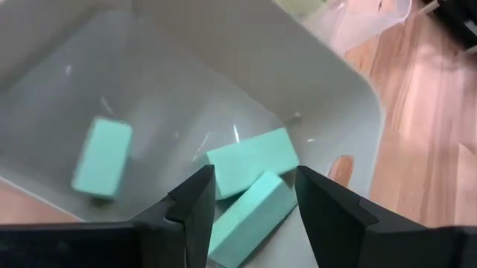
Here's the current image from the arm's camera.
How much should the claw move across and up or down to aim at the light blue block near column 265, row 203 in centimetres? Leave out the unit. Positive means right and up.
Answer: [0.5, -3.2]
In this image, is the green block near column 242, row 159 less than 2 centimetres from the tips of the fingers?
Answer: No
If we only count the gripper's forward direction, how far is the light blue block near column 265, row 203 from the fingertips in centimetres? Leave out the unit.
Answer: 2.5
